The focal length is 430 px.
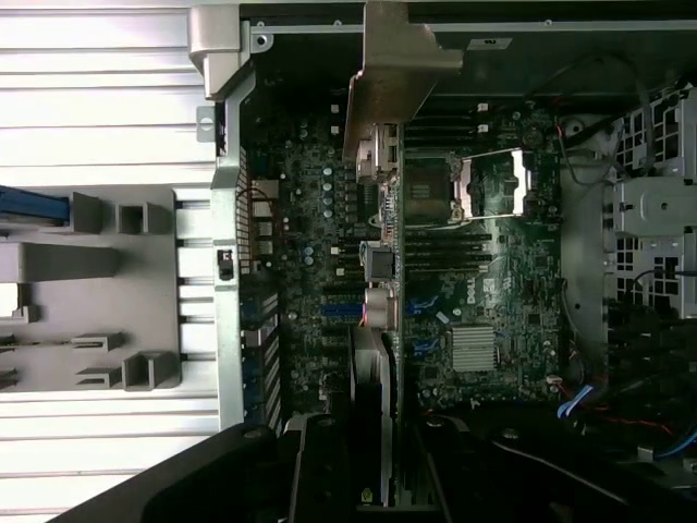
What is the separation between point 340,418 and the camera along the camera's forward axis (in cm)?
11.5

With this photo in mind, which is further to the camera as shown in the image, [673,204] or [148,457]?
[148,457]

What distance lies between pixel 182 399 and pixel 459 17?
0.43 m

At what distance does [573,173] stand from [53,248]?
0.46 meters

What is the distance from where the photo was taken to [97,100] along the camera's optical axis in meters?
0.44

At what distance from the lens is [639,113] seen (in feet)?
1.33

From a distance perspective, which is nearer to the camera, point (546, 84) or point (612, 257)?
point (546, 84)

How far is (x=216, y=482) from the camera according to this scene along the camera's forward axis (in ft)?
0.29

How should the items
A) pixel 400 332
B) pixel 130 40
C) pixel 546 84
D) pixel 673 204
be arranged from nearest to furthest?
pixel 400 332 < pixel 673 204 < pixel 546 84 < pixel 130 40

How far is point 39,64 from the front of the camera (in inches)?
17.29

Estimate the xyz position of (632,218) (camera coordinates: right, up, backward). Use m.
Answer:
(0.236, 0.040, -0.351)

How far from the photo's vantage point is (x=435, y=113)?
0.42 meters

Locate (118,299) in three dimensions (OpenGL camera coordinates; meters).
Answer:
(-0.236, -0.033, -0.440)

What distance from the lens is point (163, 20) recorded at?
1.433 feet

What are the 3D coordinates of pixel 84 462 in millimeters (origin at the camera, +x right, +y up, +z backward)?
(-279, -208, -450)

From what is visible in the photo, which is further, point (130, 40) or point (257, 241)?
point (130, 40)

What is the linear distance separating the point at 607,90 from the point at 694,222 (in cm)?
14.7

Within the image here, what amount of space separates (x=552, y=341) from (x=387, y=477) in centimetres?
37.0

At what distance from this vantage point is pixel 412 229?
427mm

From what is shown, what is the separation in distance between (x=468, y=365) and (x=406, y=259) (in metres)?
0.12

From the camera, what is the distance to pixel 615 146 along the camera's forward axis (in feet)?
1.34

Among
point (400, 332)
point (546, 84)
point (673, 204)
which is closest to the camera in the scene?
point (400, 332)

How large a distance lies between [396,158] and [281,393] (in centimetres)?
33.7
